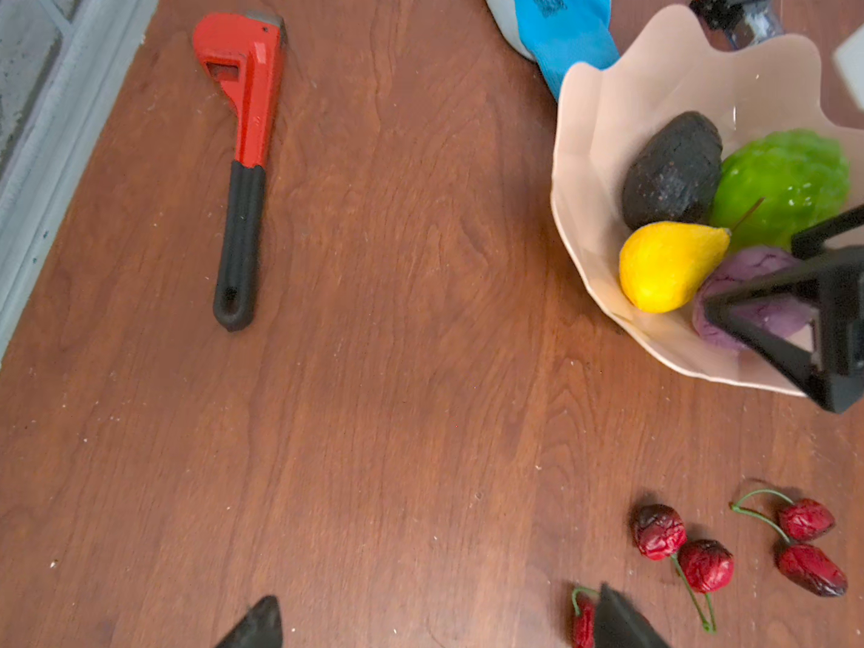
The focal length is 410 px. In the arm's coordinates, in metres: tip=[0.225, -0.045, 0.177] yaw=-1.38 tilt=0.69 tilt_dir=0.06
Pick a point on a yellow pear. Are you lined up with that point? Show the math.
Yellow pear: at (671, 253)
Where the gripper would land, going straight down: (407, 526)
Error right in the image ≈ 0.158 m
Error up in the image ≈ 0.152 m
Image right, in the arm's axes = (cos(yaw), sin(yaw)) = (cos(-1.38), sin(-1.38)) = (0.190, -0.982)
Image up, in the arm's axes = (-sin(yaw), cos(yaw)) = (0.982, 0.190)
Move = error right · image right + error up · image up = 0.158 · (0.190, -0.982) + 0.152 · (0.982, 0.190) = (0.179, -0.126) m
Target = tip + move = (0.225, -0.045) + (0.179, -0.126) = (0.404, -0.171) m
Distance to move = √(0.179² + (-0.126)²) = 0.219 m
Lined up (within 0.02 m)? 0.219 ≥ 0.02, so no
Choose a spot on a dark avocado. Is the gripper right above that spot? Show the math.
Dark avocado: at (675, 170)
Where the gripper would land, going straight down: (407, 526)
Error right in the image ≈ 0.167 m
Error up in the image ≈ 0.206 m
Image right, in the arm's axes = (cos(yaw), sin(yaw)) = (cos(-1.38), sin(-1.38)) = (0.190, -0.982)
Image up, in the arm's axes = (-sin(yaw), cos(yaw)) = (0.982, 0.190)
Move = error right · image right + error up · image up = 0.167 · (0.190, -0.982) + 0.206 · (0.982, 0.190) = (0.234, -0.125) m
Target = tip + move = (0.225, -0.045) + (0.234, -0.125) = (0.459, -0.170) m
Distance to move = √(0.234² + (-0.125)²) = 0.265 m
Lined up (within 0.02 m)? 0.265 ≥ 0.02, so no
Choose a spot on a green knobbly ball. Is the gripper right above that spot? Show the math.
Green knobbly ball: at (788, 168)
Where the gripper would land, going straight down: (407, 526)
Error right in the image ≈ 0.230 m
Error up in the image ≈ 0.200 m
Image right, in the arm's axes = (cos(yaw), sin(yaw)) = (cos(-1.38), sin(-1.38)) = (0.190, -0.982)
Image up, in the arm's axes = (-sin(yaw), cos(yaw)) = (0.982, 0.190)
Move = error right · image right + error up · image up = 0.230 · (0.190, -0.982) + 0.200 · (0.982, 0.190) = (0.240, -0.188) m
Target = tip + move = (0.225, -0.045) + (0.240, -0.188) = (0.465, -0.233) m
Distance to move = √(0.240² + (-0.188)²) = 0.305 m
Lined up (within 0.02 m)? 0.305 ≥ 0.02, so no
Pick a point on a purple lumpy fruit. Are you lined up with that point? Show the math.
Purple lumpy fruit: at (780, 314)
Where the gripper would land, going straight down: (407, 526)
Error right in the image ≈ 0.203 m
Error up in the image ≈ 0.109 m
Image right, in the arm's axes = (cos(yaw), sin(yaw)) = (cos(-1.38), sin(-1.38)) = (0.190, -0.982)
Image up, in the arm's axes = (-sin(yaw), cos(yaw)) = (0.982, 0.190)
Move = error right · image right + error up · image up = 0.203 · (0.190, -0.982) + 0.109 · (0.982, 0.190) = (0.146, -0.179) m
Target = tip + move = (0.225, -0.045) + (0.146, -0.179) = (0.371, -0.224) m
Distance to move = √(0.146² + (-0.179)²) = 0.231 m
Lined up (within 0.02 m)? 0.231 ≥ 0.02, so no
